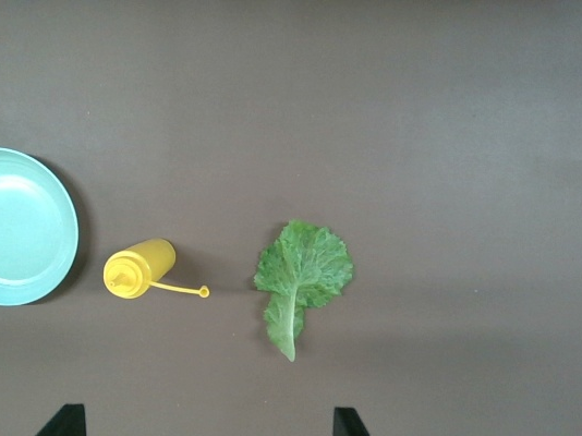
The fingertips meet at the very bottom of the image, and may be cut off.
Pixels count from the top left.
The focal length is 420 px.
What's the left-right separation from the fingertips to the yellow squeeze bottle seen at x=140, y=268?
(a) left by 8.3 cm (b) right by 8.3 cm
a
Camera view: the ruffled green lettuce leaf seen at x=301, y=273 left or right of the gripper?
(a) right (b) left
a
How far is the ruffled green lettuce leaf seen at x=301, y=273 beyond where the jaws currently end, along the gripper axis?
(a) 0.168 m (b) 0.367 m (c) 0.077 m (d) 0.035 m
b
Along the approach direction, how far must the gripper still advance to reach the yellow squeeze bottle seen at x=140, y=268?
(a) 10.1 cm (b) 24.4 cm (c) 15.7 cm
b
